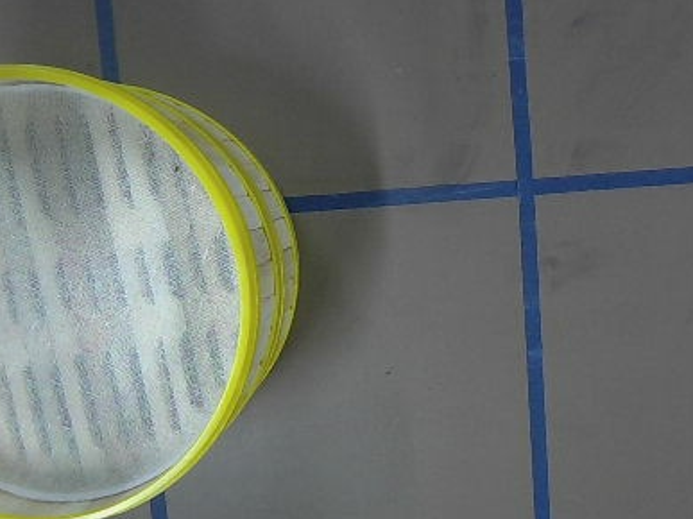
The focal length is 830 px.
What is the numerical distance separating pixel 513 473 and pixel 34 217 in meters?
0.314

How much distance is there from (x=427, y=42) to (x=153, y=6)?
0.162 m

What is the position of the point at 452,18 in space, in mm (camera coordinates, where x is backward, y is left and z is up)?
(-489, -62, 141)

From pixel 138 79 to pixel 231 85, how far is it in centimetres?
5.5

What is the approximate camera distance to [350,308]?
20.23 inches

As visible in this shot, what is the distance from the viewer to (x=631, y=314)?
497 mm

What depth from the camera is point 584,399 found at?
506 millimetres

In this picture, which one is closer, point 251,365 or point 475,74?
point 251,365

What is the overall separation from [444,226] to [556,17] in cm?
13.9

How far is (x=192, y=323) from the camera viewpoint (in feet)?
1.431

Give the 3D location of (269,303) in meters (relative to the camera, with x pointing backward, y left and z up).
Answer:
(-0.425, 0.038, -0.022)

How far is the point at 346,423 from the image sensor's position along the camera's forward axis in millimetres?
523

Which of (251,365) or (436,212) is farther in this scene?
(436,212)

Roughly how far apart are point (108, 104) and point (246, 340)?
13.7 centimetres

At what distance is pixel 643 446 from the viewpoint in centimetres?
50.6

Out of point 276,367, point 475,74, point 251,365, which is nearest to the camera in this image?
point 251,365

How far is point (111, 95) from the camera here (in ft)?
1.277

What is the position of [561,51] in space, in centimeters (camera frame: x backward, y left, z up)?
(-48.4, -12.7, 12.3)

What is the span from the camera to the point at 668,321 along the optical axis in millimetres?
496

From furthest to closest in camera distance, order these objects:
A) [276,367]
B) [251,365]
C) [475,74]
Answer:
[276,367] → [475,74] → [251,365]

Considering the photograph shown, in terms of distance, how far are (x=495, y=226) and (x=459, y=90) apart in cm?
8.4

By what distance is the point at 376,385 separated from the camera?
0.518 meters
